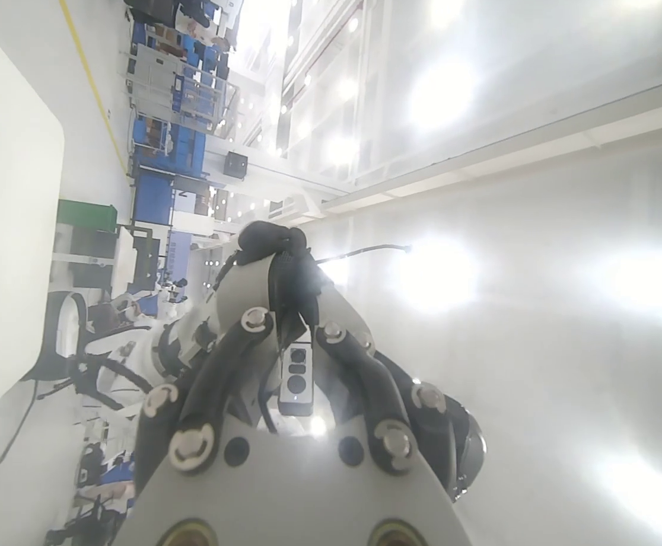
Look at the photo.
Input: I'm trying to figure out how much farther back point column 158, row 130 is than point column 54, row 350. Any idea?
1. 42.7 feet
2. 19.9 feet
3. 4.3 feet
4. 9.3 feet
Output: 4.
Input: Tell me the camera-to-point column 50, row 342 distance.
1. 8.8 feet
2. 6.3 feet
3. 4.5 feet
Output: 3.
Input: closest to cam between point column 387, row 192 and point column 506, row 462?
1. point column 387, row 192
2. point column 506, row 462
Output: 2.
